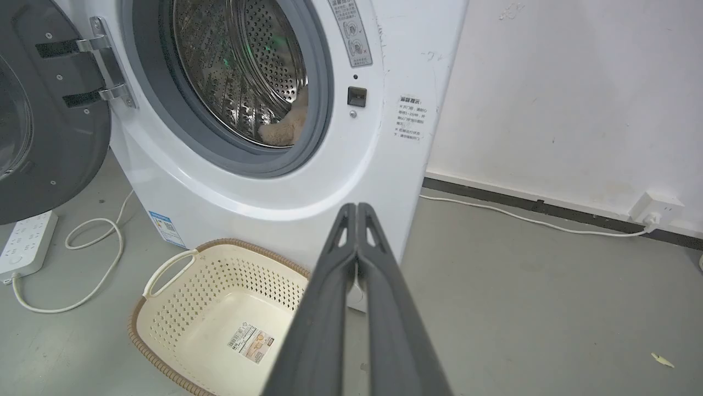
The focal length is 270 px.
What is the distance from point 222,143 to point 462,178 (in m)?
0.738

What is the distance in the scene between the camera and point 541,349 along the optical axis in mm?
554

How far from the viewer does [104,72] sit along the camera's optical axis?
0.417m

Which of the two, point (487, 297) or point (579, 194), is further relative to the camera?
point (579, 194)

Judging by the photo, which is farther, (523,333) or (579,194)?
(579,194)

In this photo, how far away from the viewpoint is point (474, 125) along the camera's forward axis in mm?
787

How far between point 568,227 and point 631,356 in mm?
386

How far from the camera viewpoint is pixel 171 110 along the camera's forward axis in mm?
450

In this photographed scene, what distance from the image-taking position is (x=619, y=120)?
653mm

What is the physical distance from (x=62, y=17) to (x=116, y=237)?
0.607 m

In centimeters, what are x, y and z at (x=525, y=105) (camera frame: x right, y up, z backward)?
(48.0, 24.1, -71.1)

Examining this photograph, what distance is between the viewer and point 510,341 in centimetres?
56.6

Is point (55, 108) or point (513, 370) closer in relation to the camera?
point (55, 108)

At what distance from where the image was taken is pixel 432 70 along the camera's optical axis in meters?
0.258

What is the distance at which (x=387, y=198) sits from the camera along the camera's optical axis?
0.366m

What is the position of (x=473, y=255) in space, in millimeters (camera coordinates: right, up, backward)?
(351, -170, -744)

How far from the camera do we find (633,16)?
53.4cm

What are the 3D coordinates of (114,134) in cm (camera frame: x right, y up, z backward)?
(-44.7, 11.5, -49.9)

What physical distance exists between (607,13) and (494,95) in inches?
10.87

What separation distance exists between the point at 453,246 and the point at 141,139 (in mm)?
785

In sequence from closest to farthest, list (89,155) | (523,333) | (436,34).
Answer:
(436,34)
(89,155)
(523,333)

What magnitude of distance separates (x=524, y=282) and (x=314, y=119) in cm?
68.2

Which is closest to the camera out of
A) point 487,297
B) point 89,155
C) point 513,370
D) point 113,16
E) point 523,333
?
point 113,16
